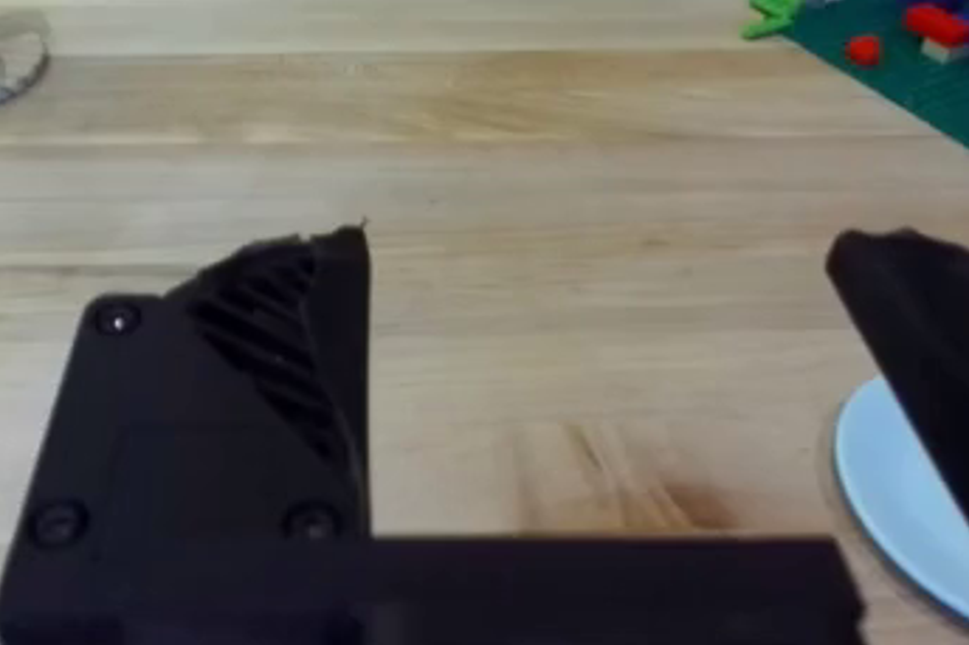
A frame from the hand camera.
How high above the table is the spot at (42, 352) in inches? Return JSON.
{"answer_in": 0.0}

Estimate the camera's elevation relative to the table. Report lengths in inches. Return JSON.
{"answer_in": 11.6}

